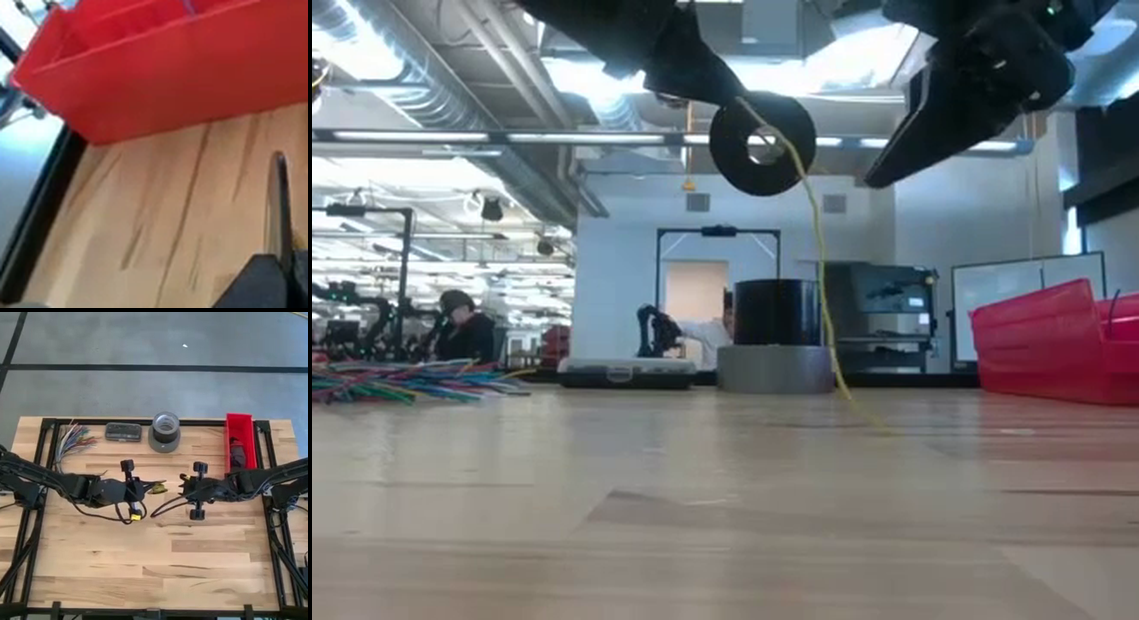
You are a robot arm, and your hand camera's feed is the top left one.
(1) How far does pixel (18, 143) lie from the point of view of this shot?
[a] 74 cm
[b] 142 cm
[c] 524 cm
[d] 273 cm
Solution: [d]
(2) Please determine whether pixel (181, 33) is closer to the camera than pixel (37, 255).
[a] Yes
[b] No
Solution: [a]
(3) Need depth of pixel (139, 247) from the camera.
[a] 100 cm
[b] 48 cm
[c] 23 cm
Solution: [b]
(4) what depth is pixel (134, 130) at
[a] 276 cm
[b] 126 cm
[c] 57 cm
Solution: [c]
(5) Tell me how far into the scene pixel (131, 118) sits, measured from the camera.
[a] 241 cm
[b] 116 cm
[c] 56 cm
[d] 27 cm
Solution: [c]
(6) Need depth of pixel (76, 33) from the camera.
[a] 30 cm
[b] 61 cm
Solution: [b]
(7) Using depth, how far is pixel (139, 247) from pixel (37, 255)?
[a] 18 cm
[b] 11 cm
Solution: [b]
